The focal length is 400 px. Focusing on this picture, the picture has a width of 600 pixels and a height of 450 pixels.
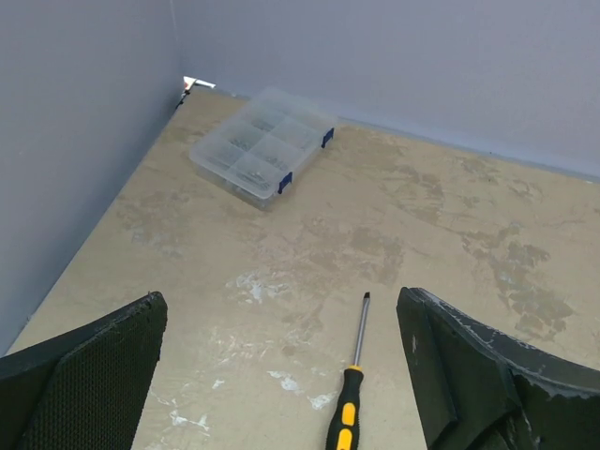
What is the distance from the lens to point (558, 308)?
1.644ft

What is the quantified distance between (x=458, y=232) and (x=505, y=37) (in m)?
0.277

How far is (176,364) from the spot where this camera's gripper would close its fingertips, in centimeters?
32.5

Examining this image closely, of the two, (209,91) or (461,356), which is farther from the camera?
(209,91)

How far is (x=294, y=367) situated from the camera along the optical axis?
0.431 m

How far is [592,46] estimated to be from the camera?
530 mm

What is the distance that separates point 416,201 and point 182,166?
350mm

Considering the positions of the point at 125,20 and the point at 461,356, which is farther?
the point at 125,20

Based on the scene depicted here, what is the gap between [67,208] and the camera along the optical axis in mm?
491

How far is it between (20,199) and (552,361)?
485 millimetres

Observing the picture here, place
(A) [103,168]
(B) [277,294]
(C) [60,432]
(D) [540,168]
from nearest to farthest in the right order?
(C) [60,432] → (B) [277,294] → (A) [103,168] → (D) [540,168]

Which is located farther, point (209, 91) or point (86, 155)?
point (209, 91)

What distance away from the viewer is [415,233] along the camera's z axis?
1.824 ft

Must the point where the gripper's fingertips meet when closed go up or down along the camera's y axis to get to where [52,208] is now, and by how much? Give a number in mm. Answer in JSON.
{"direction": "up", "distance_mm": 44}

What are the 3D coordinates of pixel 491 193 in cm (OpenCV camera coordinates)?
(29.9, -4.9, 61.8)

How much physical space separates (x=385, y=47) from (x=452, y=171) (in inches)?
8.57

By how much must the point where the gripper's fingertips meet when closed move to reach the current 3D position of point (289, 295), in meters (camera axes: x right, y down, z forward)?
(-0.008, 0.059, 0.334)

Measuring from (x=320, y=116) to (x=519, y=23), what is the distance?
0.299m

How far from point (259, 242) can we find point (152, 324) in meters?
0.397

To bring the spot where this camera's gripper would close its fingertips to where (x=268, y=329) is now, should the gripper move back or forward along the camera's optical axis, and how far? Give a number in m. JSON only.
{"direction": "forward", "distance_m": 0.306}

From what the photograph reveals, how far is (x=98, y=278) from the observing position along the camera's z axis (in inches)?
18.75

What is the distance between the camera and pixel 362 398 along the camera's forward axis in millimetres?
416

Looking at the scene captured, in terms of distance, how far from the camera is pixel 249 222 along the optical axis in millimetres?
545

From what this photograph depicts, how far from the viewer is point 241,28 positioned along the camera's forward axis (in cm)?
63.9

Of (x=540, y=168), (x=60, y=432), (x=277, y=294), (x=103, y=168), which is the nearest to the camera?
(x=60, y=432)

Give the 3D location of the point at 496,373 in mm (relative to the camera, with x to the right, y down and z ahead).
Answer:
(38, 28, 75)

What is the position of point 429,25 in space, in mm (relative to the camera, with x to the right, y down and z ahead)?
(184, -281, 563)
